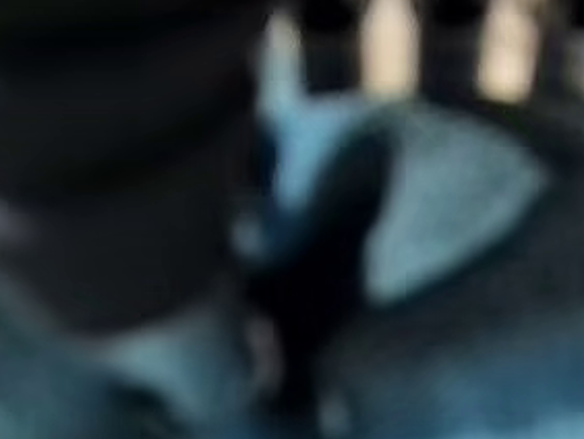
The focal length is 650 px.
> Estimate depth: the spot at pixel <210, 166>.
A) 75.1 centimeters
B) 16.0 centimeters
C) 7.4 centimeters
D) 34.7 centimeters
C)
